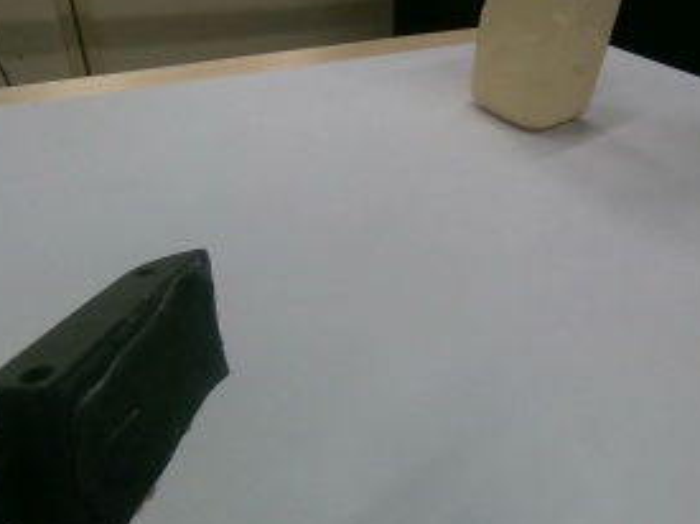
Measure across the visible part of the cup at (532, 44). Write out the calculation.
Physical size ≈ 9.7 cm
Edge pixels: (477, 34), (602, 58)
Size in the image = √((602 - 477)² + (58 - 34)²) = 127 px
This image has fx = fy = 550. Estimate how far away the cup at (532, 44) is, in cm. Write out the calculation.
Depth = focal length · physical size / size in the image = 550 · 9.7 / 127 = 42.0 cm
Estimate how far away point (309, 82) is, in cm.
46.7
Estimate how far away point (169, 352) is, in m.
0.077
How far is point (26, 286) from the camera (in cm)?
23.6
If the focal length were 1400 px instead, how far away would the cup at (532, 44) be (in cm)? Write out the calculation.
Depth = focal length · physical size / size in the image = 1400 · 9.7 / 127 = 106.9 cm
